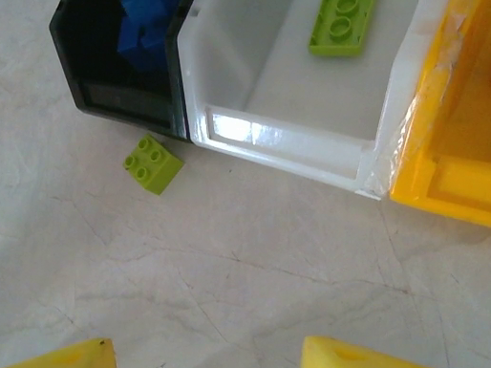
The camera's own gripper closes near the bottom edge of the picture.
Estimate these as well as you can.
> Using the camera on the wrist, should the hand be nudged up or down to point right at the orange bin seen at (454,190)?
Up
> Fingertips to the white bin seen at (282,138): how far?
Approximately 13.9 cm
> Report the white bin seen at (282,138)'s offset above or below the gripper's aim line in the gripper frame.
2.1 cm up
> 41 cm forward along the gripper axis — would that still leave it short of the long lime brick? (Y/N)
N
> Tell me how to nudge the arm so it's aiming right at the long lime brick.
8.6 cm to the right, 8.0 cm up
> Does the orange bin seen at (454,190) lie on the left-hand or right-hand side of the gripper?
Right
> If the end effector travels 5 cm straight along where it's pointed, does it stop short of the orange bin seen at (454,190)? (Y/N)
Y
